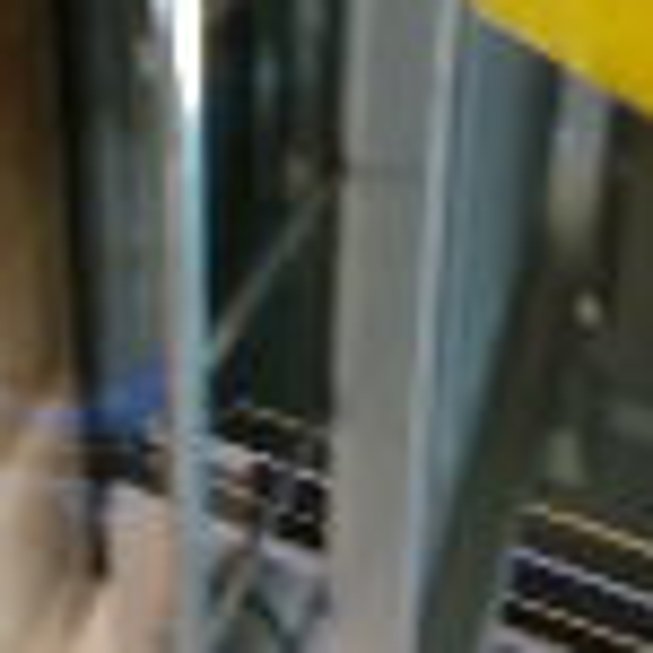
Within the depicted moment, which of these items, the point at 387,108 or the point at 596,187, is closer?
the point at 387,108

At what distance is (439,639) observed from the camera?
214 millimetres

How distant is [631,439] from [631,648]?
46 mm

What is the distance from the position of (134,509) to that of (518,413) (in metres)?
0.098

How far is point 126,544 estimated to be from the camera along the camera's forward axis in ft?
0.927

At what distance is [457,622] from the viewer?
0.714 feet

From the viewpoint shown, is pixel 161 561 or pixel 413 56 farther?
pixel 161 561

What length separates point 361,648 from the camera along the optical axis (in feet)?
0.480

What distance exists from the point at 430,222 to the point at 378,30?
0.056 feet

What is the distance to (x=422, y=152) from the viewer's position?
0.389 feet

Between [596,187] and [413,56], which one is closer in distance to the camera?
[413,56]

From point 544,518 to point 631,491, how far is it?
0.078ft

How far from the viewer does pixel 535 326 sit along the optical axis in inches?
11.62

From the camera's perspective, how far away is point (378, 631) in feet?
0.471

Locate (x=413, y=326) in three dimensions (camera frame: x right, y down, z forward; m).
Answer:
(0.010, 0.000, 0.126)

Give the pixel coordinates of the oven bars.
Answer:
(187,239)

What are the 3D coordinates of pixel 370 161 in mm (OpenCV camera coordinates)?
(5, -14, 123)

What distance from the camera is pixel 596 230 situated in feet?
1.088
